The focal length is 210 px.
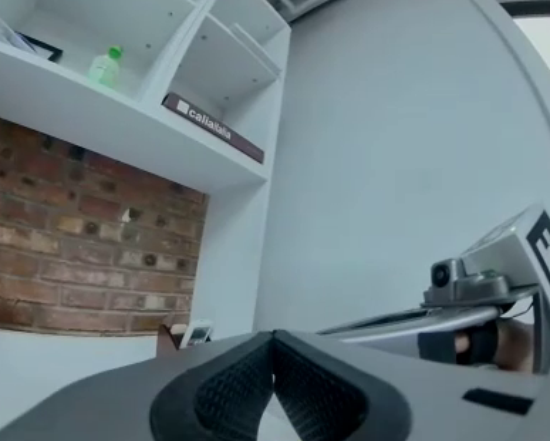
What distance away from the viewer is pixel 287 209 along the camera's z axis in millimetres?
858

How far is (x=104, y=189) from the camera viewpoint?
46.4cm

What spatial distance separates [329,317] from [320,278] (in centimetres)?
13.4

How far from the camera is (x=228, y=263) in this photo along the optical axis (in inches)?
20.24

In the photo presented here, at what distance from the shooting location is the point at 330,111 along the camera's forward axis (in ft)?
2.801

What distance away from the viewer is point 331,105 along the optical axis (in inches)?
33.76

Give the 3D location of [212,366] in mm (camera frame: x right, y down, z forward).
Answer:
(-22, 52, 65)

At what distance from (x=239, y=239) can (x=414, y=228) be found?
491 millimetres

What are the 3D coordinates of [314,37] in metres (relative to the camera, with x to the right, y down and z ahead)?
(0.243, -1.106, 1.066)

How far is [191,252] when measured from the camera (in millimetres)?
652

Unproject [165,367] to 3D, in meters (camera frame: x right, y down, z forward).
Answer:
(-0.039, 0.053, 0.062)

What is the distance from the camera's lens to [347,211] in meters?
0.701

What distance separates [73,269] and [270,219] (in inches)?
27.61

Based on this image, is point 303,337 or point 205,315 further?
point 205,315

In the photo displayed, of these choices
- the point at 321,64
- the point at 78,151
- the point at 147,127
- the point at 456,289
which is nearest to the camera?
the point at 456,289

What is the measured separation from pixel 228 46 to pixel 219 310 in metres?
0.671

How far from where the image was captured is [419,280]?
511 mm

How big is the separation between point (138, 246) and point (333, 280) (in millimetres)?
597

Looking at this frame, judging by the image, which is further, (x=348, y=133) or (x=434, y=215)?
(x=348, y=133)

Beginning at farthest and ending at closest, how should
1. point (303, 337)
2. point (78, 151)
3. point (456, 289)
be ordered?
point (78, 151) → point (456, 289) → point (303, 337)

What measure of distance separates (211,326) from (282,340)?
1.480 feet

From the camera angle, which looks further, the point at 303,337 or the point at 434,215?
the point at 434,215

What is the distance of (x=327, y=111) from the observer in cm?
86.2
